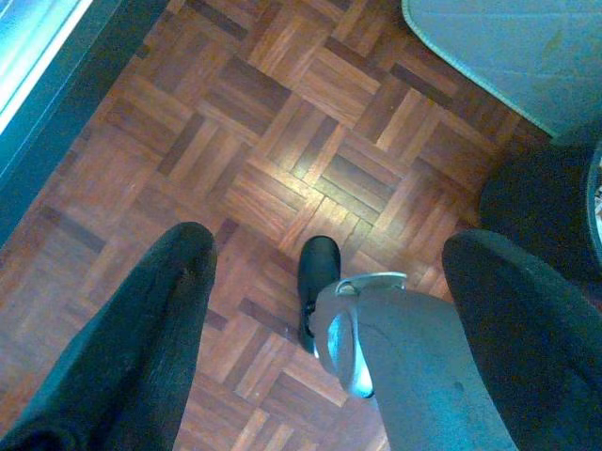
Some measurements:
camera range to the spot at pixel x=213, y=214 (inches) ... 25.3
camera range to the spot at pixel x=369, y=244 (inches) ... 25.9
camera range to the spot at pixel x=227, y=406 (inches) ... 25.4
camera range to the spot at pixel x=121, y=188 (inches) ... 24.9
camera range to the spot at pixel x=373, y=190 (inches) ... 26.0
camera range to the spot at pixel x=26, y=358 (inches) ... 24.6
